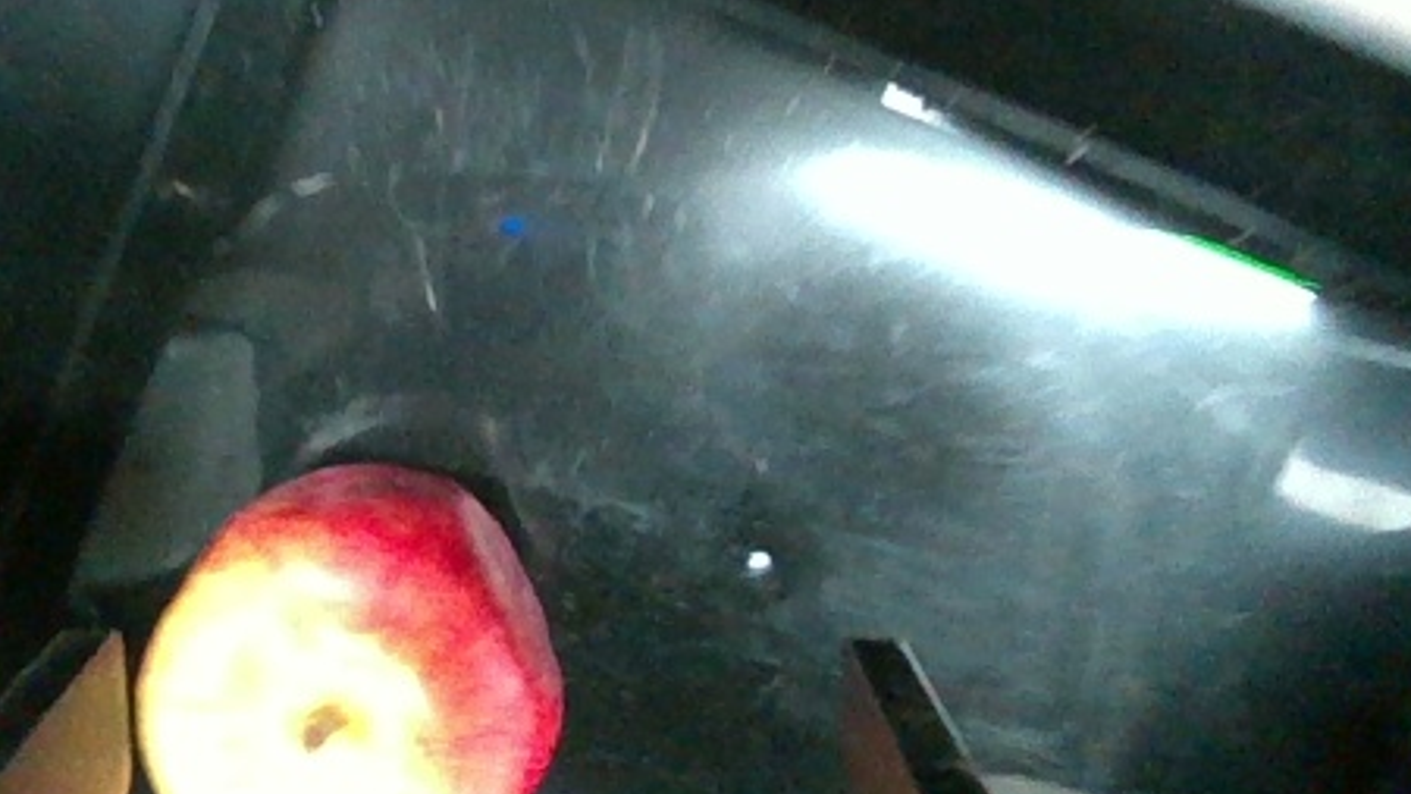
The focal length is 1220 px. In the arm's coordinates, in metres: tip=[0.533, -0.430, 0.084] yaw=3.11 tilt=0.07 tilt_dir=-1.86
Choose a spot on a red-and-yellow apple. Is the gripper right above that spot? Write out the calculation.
Red-and-yellow apple: pixel (346, 688)
Spot straight below the gripper: (491, 638)
Error right in the picture ≈ -0.023 m
Error up in the picture ≈ -0.006 m
Picture right, in the arm's axes = (cos(yaw), sin(yaw)) = (cos(3.11), sin(3.11)) = (-1.000, 0.032)
Picture up, in the arm's axes = (-sin(yaw), cos(yaw)) = (-0.032, -1.000)
Move = error right × picture right + error up × picture up = -0.023 × (-1.000, 0.032) + (-0.006) × (-0.032, -1.000) = (0.023, 0.005) m
Goal = tip + move = (0.533, -0.430) + (0.023, 0.005) = (0.556, -0.425) m
Distance to move = √(0.023² + 0.005²) = 0.024 m
Lined up (within 0.02 m)? 0.024 ≥ 0.02, so no
